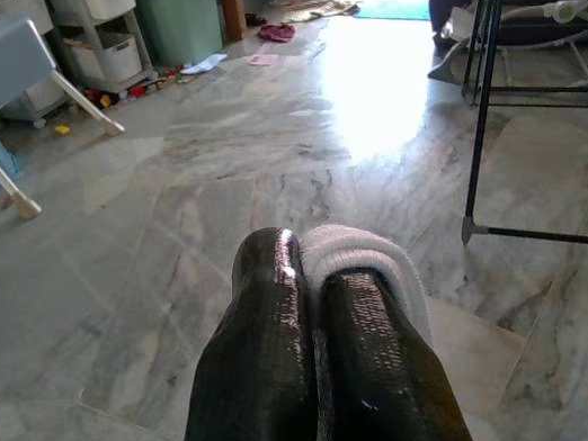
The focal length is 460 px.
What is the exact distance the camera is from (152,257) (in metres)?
1.198

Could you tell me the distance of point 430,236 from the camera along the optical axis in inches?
45.66

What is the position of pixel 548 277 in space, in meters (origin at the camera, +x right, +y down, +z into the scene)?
(0.559, 0.126, 1.026)

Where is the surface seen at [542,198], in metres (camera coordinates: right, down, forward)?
(0.655, -0.058, 1.232)

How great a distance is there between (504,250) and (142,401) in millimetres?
874

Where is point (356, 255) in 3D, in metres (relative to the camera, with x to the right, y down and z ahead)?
(0.011, 0.006, 0.079)

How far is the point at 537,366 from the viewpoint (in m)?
0.872

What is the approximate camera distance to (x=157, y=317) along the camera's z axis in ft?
3.405

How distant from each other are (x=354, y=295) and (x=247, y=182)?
53.66 inches

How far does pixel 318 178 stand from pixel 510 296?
634 millimetres

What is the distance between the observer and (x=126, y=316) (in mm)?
1049

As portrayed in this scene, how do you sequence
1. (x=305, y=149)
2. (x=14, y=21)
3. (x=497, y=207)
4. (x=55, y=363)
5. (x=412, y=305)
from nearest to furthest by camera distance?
(x=412, y=305)
(x=14, y=21)
(x=55, y=363)
(x=497, y=207)
(x=305, y=149)

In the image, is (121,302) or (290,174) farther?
(290,174)

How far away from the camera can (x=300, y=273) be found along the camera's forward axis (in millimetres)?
76

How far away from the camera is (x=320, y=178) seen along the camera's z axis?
1.397m

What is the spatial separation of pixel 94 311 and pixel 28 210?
53.7 centimetres

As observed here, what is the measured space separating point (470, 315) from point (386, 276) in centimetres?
97.4

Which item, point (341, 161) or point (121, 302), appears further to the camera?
point (341, 161)

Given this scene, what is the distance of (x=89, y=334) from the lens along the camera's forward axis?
101.8cm

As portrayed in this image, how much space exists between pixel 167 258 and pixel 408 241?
0.622 metres

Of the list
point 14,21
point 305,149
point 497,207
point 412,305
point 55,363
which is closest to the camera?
point 412,305

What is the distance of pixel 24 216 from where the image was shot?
1398mm

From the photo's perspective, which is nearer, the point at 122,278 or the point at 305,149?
the point at 122,278
